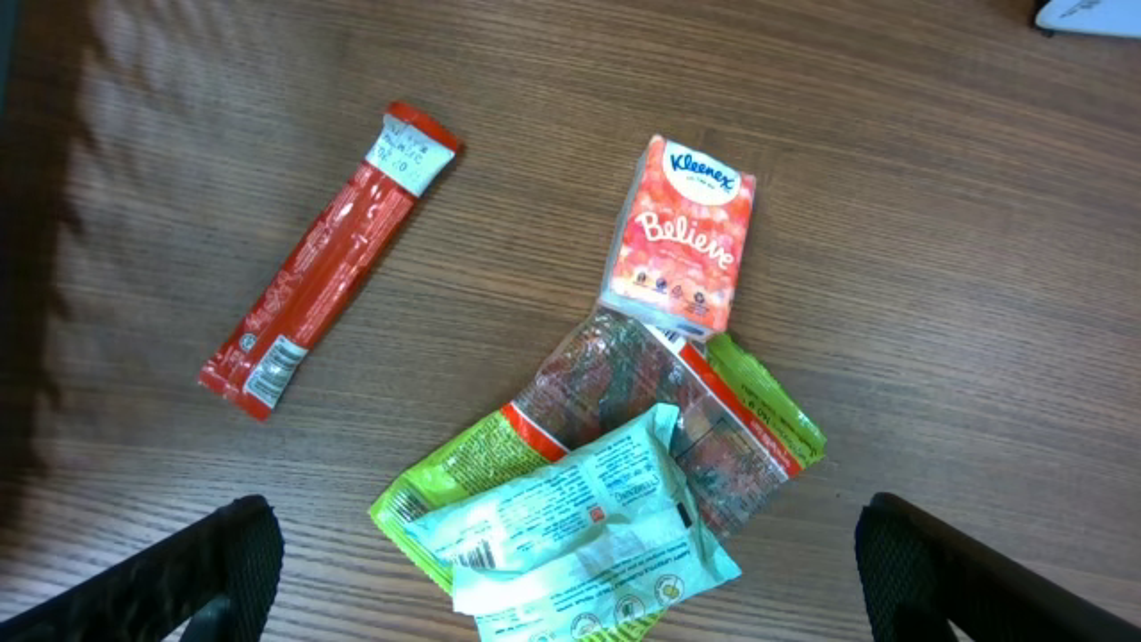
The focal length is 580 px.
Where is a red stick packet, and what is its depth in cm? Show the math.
Pixel: (246, 371)
Opposite edges: (230, 399), (431, 118)
Size in pixels = √((431 - 230)² + (399 - 118)²) = 345 px
Real size ≈ 15.2 cm
Depth = focal length × real size / size in pixels = 580 × 15.2 / 345 = 25.6 cm
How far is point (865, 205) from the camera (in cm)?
28.5
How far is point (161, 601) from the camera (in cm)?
6.9
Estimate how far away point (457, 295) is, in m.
0.266
